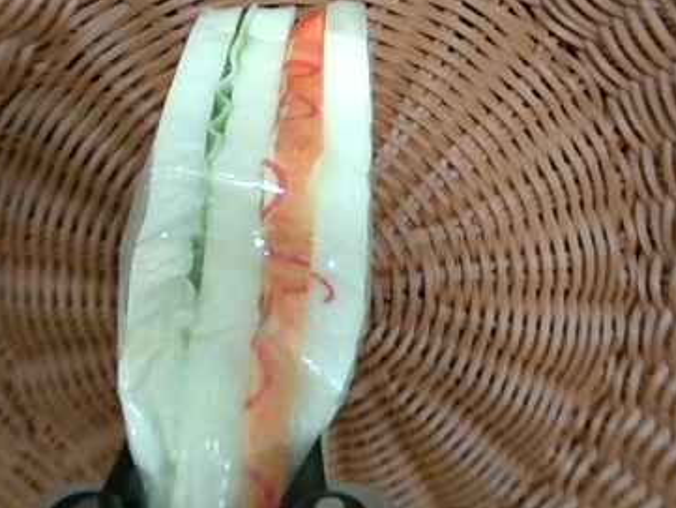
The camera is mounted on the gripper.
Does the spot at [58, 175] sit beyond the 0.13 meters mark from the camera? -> Yes.
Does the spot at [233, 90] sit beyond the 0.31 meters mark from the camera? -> No.
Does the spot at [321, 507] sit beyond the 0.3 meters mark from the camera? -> No.
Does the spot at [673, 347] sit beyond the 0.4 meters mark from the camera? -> No.
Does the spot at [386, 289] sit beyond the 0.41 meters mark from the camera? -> No.
